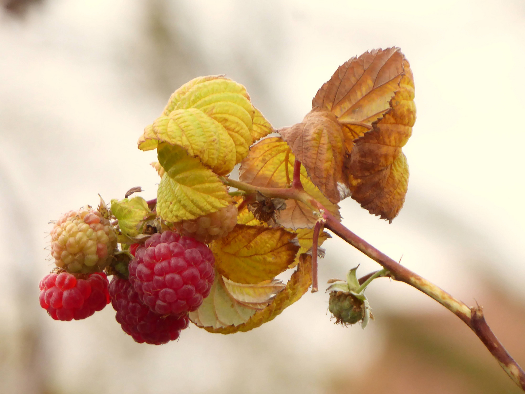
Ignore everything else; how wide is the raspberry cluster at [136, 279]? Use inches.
1.5 in
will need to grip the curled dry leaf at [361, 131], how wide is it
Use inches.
1.1 in
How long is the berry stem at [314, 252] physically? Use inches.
0.6 in
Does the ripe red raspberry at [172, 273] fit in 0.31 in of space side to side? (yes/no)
no
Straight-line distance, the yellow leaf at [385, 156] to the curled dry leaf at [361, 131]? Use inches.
0.5 in
